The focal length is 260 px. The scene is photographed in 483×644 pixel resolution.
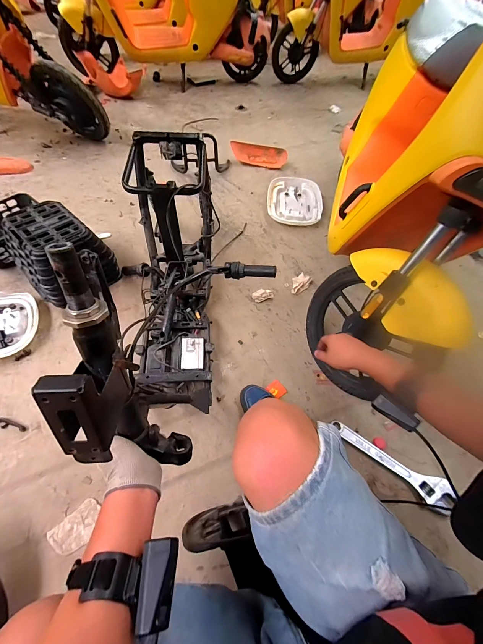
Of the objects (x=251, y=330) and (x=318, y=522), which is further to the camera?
(x=251, y=330)

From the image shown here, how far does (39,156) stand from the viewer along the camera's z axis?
160.3cm

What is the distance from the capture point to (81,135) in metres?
1.753

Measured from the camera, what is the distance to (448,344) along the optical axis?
0.608 meters

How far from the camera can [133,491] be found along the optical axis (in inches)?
12.94

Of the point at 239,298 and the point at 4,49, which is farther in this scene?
the point at 4,49

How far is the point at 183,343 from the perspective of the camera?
0.852 meters

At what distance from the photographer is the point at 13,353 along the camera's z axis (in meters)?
0.879

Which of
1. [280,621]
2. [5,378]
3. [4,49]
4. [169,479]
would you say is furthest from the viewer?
[4,49]

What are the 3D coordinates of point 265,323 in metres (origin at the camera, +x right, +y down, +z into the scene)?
(0.092, 0.005, 1.008)

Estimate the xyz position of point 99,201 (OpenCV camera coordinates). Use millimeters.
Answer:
(-746, -631, 1389)

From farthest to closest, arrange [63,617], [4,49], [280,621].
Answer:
[4,49], [280,621], [63,617]

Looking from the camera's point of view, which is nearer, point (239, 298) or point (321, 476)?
point (321, 476)

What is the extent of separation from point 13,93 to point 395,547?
2466mm

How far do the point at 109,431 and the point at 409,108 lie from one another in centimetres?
123.7

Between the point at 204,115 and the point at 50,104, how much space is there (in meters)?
1.071

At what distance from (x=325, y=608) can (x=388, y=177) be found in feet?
2.431

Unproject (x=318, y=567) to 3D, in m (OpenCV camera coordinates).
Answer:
(0.083, 0.263, 0.283)

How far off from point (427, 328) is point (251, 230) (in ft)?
3.040

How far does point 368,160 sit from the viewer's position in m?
0.987

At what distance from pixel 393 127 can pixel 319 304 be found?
0.689m

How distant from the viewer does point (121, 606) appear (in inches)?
10.16

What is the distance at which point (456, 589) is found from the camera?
33.5cm
